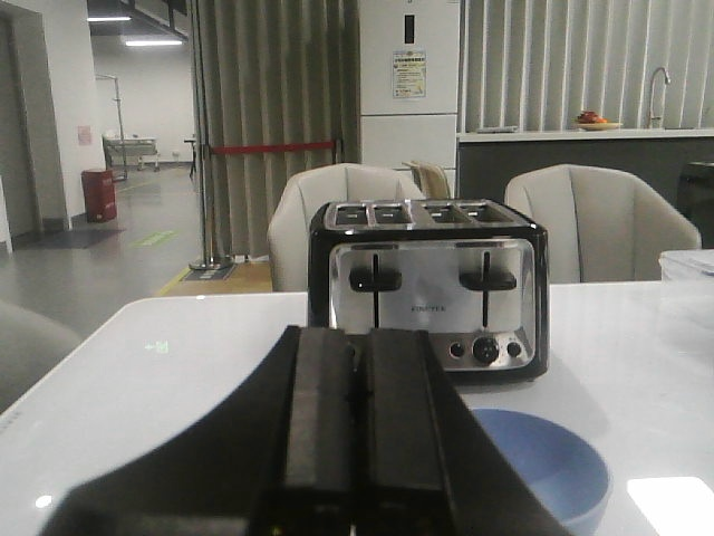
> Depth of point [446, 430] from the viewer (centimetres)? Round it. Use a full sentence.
In this image, the depth of point [446, 430] is roughly 8 centimetres.
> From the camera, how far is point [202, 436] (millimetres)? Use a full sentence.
From the lens, point [202, 436] is about 78 millimetres away.
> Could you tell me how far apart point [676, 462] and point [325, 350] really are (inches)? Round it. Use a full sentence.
A straight line from point [676, 462] to point [325, 350] would be 19 inches long.
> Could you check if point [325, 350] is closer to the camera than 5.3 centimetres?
No
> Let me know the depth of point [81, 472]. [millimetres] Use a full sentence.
The camera sees point [81, 472] at a depth of 463 millimetres.
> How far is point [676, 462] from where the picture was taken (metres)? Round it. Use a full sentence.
Looking through the camera, point [676, 462] is about 0.46 metres away.
